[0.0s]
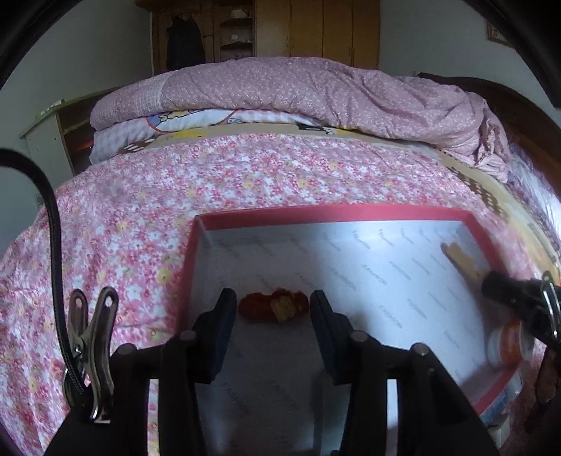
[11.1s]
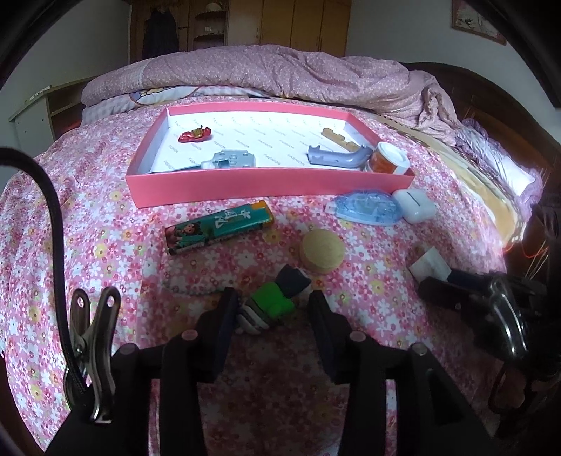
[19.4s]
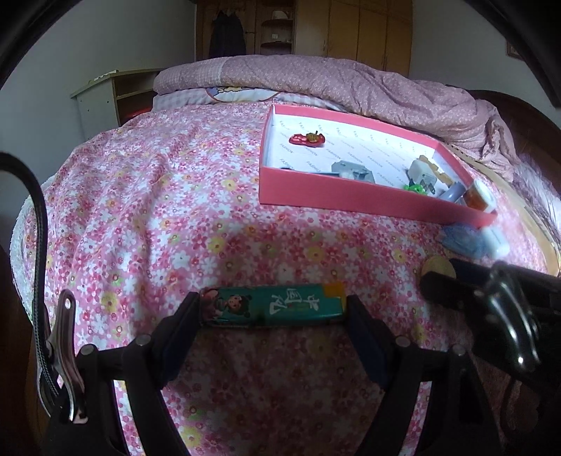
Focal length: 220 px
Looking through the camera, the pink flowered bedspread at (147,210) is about 14.9 centimeters away.
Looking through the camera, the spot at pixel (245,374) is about 9.0 centimeters away.
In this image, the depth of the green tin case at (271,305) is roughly 10.6 centimeters.
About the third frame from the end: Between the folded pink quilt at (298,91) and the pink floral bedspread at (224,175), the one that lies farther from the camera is the folded pink quilt.
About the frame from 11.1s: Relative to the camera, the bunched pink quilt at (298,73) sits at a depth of 59.5 centimeters.
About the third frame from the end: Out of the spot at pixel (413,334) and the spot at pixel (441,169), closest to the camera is the spot at pixel (413,334).
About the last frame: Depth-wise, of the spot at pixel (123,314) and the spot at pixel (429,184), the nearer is the spot at pixel (123,314).
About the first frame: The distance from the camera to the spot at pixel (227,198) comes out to 21.6 centimeters.
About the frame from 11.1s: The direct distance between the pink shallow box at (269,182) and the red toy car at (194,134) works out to 12.1 centimeters.
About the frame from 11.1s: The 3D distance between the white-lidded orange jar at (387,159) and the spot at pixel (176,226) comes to 19.5 centimeters.
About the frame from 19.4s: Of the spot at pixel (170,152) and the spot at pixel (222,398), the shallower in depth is the spot at pixel (222,398).
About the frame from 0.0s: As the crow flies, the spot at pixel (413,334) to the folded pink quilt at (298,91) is 59.1 centimeters.
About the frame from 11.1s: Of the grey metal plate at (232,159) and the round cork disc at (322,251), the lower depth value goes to the round cork disc.
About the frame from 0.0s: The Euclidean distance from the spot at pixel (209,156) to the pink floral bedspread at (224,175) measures 8.0 centimeters.
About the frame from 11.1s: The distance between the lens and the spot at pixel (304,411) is 8.4 centimeters.
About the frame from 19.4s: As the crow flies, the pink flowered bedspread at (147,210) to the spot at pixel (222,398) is 14.2 centimeters.
